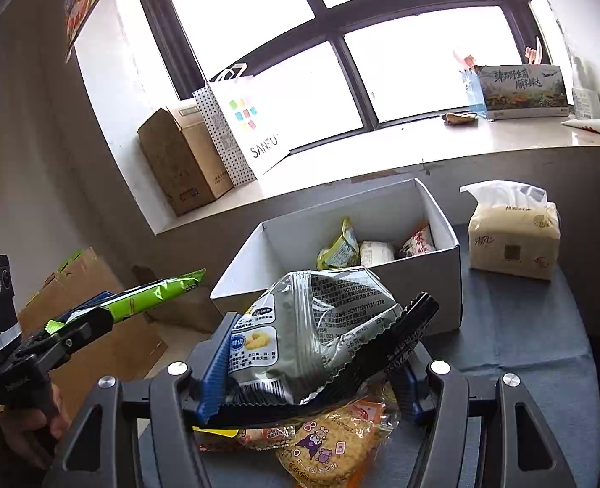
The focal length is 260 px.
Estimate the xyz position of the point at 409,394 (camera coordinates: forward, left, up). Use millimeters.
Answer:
(68, -35, -49)

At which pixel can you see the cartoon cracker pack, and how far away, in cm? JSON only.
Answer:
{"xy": [324, 452], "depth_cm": 17.2}

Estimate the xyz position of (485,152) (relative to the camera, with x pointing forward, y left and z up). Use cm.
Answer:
(34.0, -31.9, 16.1)

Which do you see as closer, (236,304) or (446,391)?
(446,391)

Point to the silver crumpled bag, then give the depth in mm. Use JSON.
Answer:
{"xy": [316, 321], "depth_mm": 95}

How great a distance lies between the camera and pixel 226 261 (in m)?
0.780

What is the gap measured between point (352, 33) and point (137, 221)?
1113 mm

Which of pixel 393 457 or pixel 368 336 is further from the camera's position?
pixel 393 457

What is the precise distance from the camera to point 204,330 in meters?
0.925

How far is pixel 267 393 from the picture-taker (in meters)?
0.075

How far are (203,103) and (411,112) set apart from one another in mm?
765

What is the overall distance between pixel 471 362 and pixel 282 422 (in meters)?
0.242

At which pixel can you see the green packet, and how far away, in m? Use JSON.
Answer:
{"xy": [156, 292], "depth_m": 0.182}

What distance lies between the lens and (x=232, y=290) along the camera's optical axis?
35.2 centimetres

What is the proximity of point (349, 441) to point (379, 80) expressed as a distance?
3.435 ft

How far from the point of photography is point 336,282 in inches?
4.32

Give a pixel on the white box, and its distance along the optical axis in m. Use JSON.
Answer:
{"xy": [437, 285], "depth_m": 0.230}

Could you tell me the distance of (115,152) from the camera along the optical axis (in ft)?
2.441

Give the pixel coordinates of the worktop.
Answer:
(522, 338)

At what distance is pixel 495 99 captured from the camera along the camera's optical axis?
1.517ft

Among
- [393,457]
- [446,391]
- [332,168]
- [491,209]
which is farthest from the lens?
[332,168]

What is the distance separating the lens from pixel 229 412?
0.251 feet
